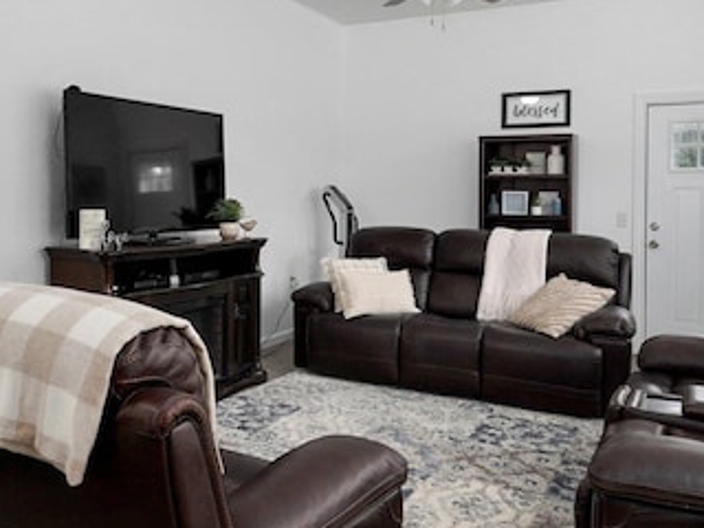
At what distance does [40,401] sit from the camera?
46.6 inches

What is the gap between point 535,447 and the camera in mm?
3508

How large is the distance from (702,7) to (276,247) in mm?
3805

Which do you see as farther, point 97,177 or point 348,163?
point 348,163

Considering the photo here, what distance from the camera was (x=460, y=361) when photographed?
4253mm

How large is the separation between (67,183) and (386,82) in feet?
12.4

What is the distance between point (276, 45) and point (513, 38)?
6.81 ft

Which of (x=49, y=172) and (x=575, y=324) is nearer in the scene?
(x=49, y=172)

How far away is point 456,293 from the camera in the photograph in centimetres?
483

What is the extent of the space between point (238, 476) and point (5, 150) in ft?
7.50

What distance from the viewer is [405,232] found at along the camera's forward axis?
5.11 meters

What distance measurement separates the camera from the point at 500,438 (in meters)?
3.61

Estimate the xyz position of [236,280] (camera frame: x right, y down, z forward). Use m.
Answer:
(-0.74, 0.10, 4.26)

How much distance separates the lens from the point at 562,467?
129 inches

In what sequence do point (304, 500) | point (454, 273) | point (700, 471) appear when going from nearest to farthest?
point (304, 500), point (700, 471), point (454, 273)

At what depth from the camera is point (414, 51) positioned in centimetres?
621

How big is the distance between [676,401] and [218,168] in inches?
118

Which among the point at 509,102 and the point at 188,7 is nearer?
the point at 188,7

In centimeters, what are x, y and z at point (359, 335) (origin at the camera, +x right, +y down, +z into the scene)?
(4, 45, 450)

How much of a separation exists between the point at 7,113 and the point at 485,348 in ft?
9.79

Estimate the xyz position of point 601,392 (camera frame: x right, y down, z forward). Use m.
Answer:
(1.38, 0.70, 4.02)

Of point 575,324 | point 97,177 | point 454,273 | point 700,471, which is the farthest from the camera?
point 454,273

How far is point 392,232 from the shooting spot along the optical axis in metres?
5.15
